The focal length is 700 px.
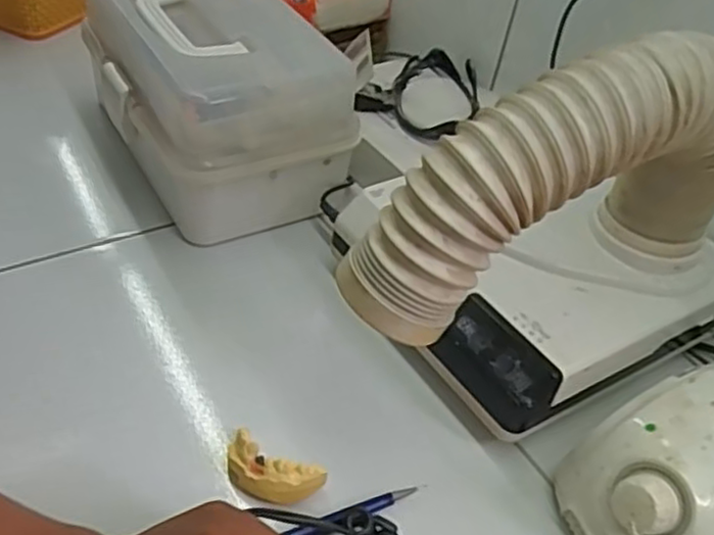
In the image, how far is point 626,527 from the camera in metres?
0.353

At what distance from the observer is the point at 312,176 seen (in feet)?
1.751

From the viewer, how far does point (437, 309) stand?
34.0 cm

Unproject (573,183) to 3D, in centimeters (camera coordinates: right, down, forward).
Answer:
(9.5, -3.8, 32.4)

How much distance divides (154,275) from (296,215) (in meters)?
0.123

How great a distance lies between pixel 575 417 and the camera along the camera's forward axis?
1.453 feet

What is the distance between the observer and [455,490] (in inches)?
15.97

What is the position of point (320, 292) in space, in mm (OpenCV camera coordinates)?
(-31, 21, 581)

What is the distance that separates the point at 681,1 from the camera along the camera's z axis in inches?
18.39

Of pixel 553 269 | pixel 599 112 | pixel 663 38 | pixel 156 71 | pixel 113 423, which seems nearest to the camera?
pixel 599 112

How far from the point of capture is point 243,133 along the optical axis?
0.488 m

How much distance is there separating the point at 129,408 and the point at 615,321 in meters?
0.381

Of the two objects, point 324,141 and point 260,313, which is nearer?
point 324,141

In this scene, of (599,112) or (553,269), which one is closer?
(599,112)

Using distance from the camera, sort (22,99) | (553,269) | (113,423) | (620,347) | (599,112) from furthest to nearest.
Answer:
(22,99), (113,423), (553,269), (620,347), (599,112)

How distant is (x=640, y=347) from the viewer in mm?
435

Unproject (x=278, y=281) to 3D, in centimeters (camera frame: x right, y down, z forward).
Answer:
(-6.5, 1.1, 57.5)

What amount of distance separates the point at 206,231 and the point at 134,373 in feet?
0.469

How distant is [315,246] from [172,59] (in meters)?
0.179

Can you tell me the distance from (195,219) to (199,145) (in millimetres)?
64

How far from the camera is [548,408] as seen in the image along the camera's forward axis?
0.409 metres

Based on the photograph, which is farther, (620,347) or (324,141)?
(324,141)

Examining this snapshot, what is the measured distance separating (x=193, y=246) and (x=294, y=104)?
132mm
